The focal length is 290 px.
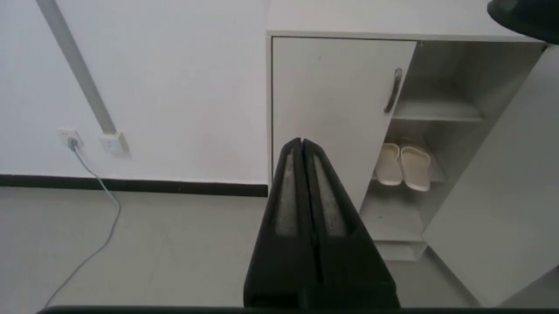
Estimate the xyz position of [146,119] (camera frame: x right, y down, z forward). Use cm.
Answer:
(-47.4, -15.3, 102.9)

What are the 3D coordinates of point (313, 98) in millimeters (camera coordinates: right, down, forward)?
(76, -134, 603)

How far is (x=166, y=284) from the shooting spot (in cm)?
101.5

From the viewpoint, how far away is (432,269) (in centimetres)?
107.7

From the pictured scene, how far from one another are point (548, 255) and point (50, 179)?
175.4 cm

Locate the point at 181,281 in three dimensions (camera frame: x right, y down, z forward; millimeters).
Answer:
(-346, 434, 1024)

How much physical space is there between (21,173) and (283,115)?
1.32m

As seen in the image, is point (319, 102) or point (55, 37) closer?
point (319, 102)

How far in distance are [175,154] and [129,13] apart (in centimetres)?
52.8

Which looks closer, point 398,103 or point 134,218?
point 398,103

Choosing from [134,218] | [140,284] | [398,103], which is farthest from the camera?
[134,218]

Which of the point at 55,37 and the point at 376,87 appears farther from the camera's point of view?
the point at 55,37

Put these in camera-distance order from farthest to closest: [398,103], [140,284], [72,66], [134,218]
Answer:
[134,218]
[140,284]
[72,66]
[398,103]

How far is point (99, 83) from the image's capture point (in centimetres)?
93.7

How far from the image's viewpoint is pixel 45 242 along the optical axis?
3.675ft

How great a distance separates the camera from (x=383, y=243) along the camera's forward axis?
1.09m

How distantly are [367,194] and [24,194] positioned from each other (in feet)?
4.95

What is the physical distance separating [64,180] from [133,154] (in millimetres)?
406

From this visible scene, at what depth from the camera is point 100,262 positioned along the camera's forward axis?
106.5cm

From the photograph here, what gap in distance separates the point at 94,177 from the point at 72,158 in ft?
0.39

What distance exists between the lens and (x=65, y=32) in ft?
2.69

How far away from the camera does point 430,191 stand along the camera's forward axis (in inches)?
37.87

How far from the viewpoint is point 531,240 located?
25.25 inches
